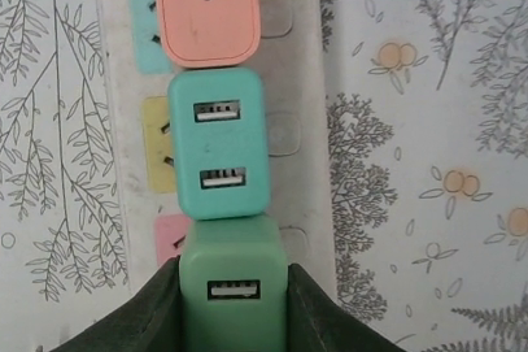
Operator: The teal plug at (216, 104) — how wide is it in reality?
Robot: 2.5 cm
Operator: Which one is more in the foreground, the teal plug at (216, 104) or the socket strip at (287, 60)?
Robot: The teal plug
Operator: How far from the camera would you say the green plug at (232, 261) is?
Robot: 12.0 cm
